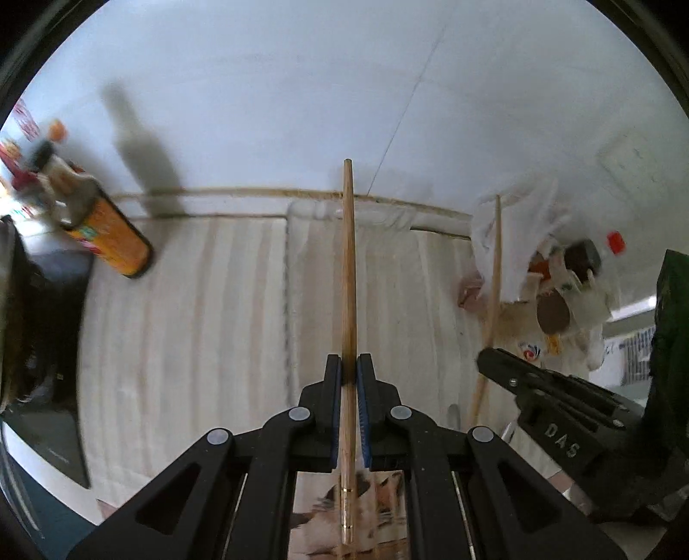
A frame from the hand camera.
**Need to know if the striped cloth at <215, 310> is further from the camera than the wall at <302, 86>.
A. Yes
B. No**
A

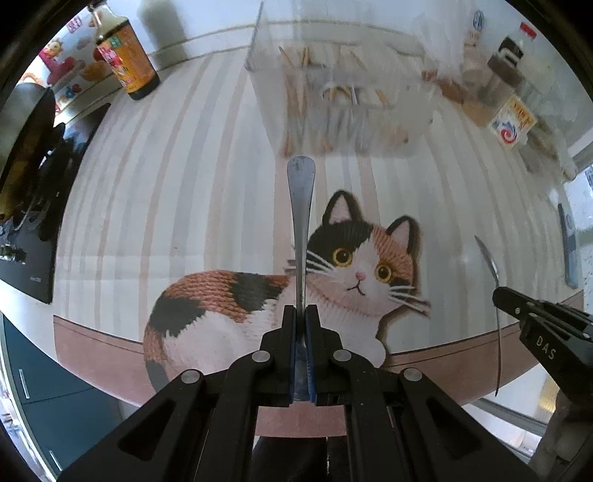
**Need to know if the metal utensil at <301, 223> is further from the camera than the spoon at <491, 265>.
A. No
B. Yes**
A

